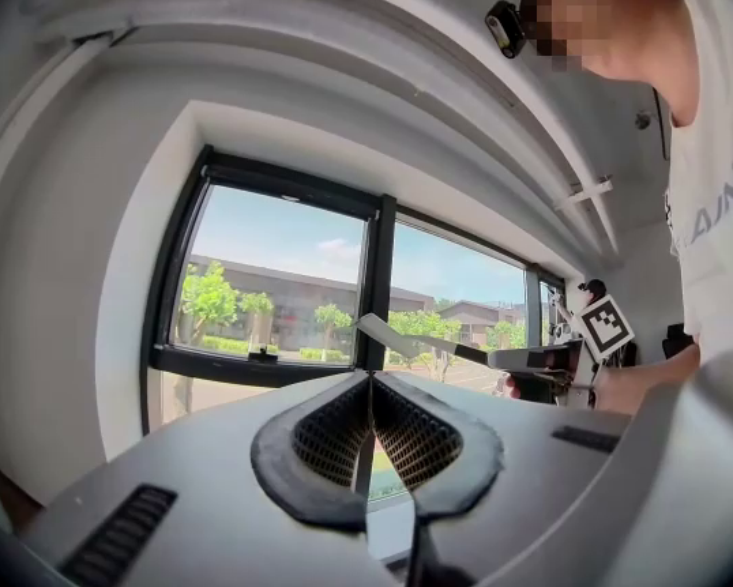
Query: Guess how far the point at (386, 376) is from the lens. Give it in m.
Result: 0.104 metres.
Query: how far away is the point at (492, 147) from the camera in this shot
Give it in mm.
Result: 811 millimetres.
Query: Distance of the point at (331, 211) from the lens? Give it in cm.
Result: 96.5 centimetres.
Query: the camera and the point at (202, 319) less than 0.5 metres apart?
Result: No.
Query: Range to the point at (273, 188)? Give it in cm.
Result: 79.4 centimetres.
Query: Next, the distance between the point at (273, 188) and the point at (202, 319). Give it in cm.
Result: 64.8 centimetres.
